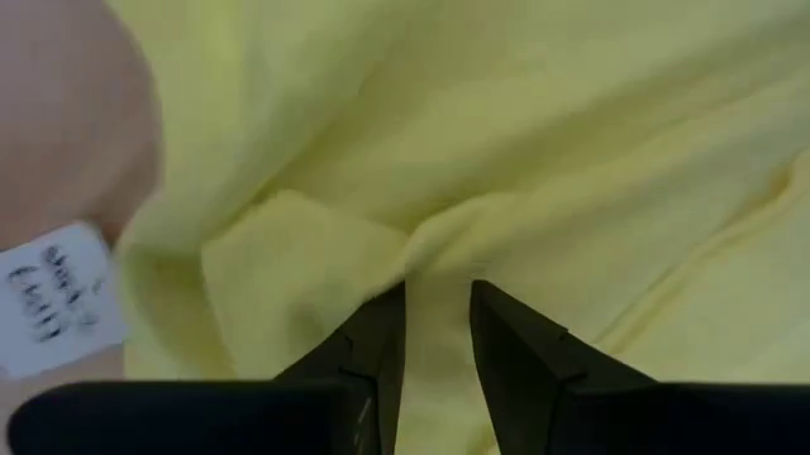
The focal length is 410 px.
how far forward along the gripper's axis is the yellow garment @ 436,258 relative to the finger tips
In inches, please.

approximately 1 inch

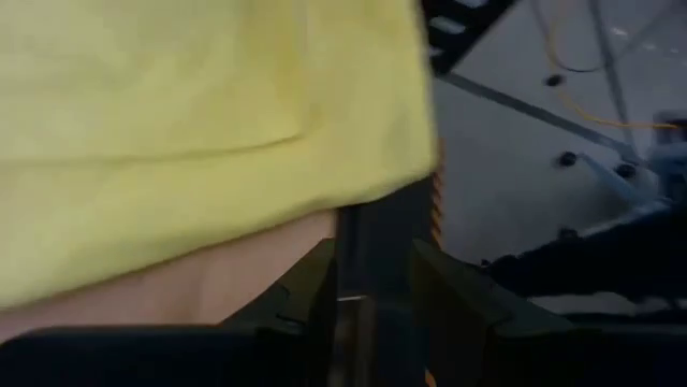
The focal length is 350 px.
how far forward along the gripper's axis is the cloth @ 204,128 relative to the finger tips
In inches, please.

approximately 3 inches

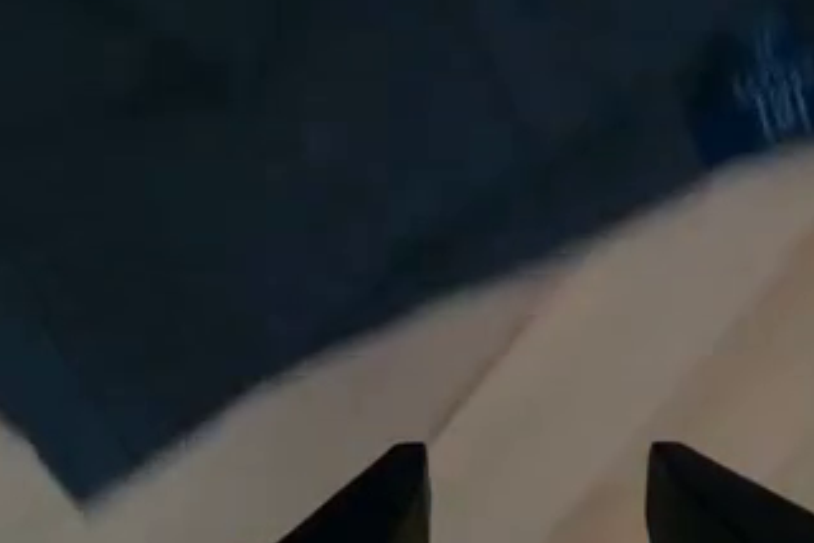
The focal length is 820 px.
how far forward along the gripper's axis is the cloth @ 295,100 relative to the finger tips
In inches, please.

approximately 4 inches

